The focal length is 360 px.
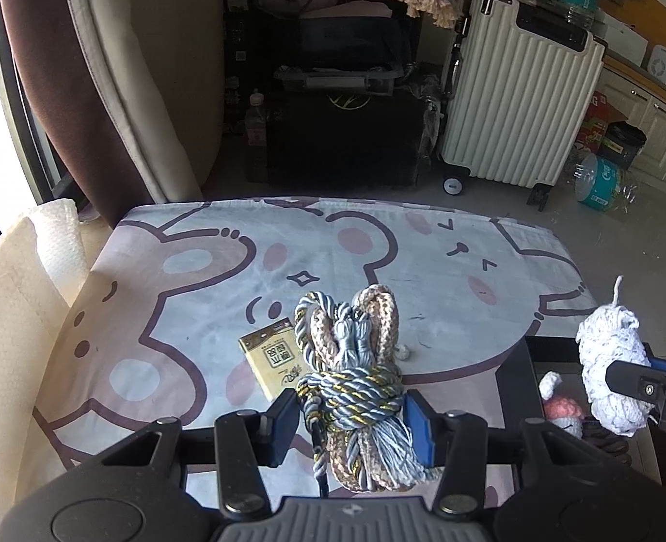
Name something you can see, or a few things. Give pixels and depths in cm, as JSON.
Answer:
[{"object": "gold box", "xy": [269, 362], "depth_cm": 31.5}, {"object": "cartoon-bear cloth", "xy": [182, 270], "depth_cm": 42.9}]

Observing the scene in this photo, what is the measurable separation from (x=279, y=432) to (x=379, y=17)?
842 millimetres

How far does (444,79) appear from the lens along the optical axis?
0.823 metres

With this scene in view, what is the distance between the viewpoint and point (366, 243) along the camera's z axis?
0.472 metres

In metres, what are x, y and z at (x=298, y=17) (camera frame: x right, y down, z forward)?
(-0.084, -0.571, 0.664)

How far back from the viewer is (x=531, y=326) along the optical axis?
39.2cm

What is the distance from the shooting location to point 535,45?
598mm

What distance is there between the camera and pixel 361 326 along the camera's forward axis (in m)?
0.151

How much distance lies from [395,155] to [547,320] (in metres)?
0.522

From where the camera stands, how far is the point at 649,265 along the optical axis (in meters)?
0.804

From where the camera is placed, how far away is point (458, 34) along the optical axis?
27.64 inches

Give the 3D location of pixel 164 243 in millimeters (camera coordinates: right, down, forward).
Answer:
(-231, -42, 460)

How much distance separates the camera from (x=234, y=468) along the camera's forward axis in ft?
0.225

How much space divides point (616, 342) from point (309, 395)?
174 millimetres

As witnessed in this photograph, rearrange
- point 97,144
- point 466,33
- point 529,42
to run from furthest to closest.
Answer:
point 466,33, point 529,42, point 97,144

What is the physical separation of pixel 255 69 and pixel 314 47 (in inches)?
10.45

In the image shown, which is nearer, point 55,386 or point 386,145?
point 55,386

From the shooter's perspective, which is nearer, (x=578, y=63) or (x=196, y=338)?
(x=196, y=338)
